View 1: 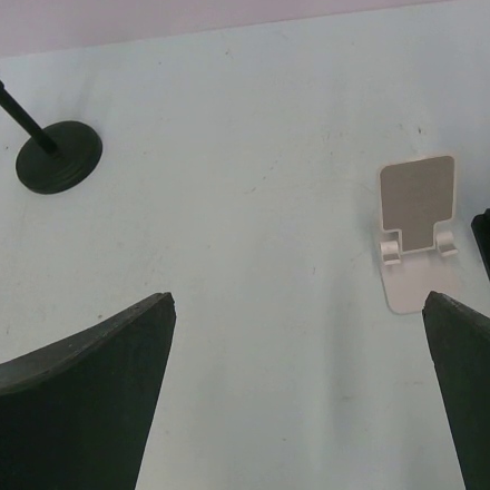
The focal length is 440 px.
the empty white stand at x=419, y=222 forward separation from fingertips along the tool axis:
176 millimeters.
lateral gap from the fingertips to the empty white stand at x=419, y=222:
Right 103 millimeters.
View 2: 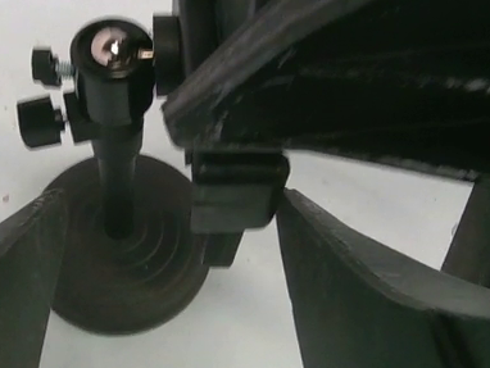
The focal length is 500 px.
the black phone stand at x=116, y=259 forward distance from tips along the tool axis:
44 millimeters.
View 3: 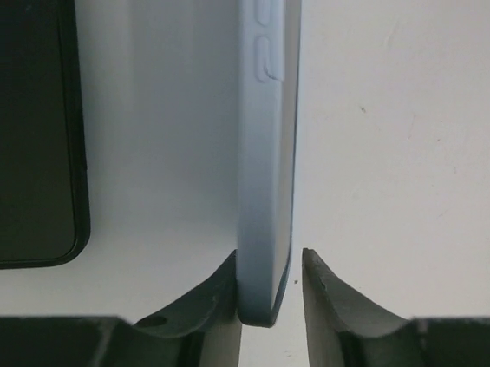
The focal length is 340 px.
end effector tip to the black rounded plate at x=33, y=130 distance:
104 millimeters.
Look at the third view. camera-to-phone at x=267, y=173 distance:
91 millimeters.
